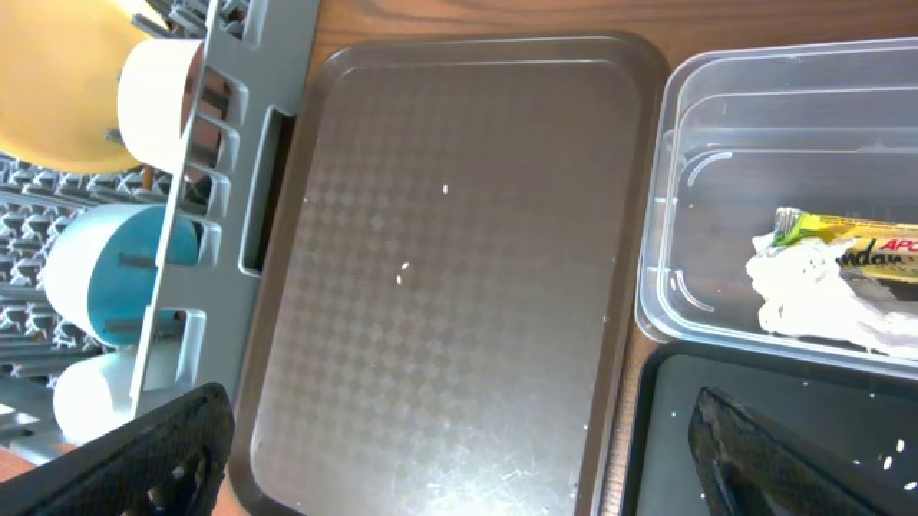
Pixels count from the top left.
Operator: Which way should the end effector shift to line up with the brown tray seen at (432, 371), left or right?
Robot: Left
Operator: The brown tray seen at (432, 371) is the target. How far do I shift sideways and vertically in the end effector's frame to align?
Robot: Left by 0.7in / down by 5.9in
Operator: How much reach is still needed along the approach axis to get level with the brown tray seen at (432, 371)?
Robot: 8.1in
